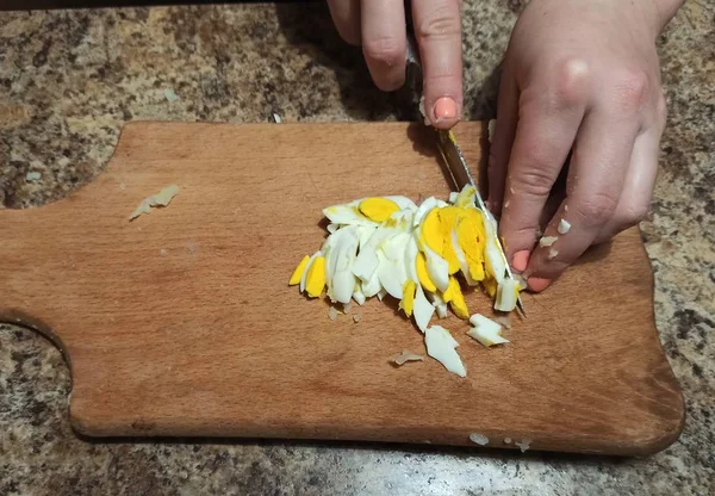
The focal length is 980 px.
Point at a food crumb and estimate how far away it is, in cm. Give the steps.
Location: (155, 200)
Endpoints: (129, 217), (178, 187)
Size in the image = sqrt((178 - 129)^2 + (217 - 187)^2) = 57 px
True size: about 2.6 cm
Depth = focal length * true size / size in the image = 980 * 2.6 / 57 = 44.7 cm
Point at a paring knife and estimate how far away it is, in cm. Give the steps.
Location: (453, 152)
Endpoints: (408, 32), (524, 316)
Size in the image = sqrt((524 - 408)^2 + (316 - 32)^2) = 307 px
True size: about 14.0 cm
Depth = focal length * true size / size in the image = 980 * 14.0 / 307 = 44.7 cm
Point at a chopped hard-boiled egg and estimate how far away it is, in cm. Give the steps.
Location: (412, 262)
Endpoints: (303, 258), (520, 286)
Size in the image = sqrt((520 - 303)^2 + (286 - 258)^2) = 219 px
True size: about 9.4 cm
Depth = focal length * true size / size in the image = 980 * 9.4 / 219 = 42.1 cm
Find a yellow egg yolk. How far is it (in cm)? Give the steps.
Location: (446, 234)
Endpoints: (448, 206), (451, 273)
Size in the image = sqrt((451 - 448)^2 + (273 - 206)^2) = 67 px
True size: about 2.9 cm
Depth = focal length * true size / size in the image = 980 * 2.9 / 67 = 42.4 cm
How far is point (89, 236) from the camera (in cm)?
44.0
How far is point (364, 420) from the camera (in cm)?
39.8
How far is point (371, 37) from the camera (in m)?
0.435
